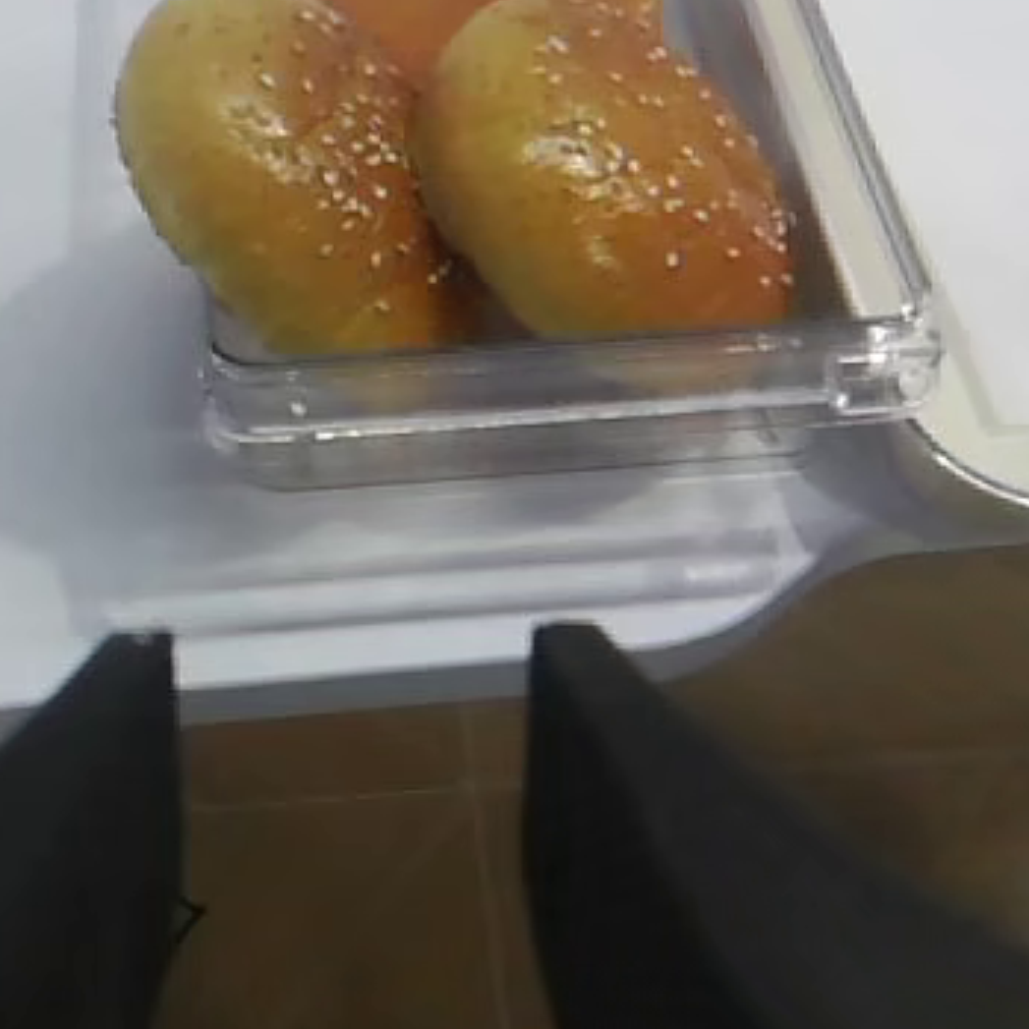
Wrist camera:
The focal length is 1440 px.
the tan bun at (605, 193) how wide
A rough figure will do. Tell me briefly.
The tan bun at (605, 193) measures 6 cm across.
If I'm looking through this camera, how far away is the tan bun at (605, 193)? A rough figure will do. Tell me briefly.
The tan bun at (605, 193) has a depth from the camera of 25 cm.
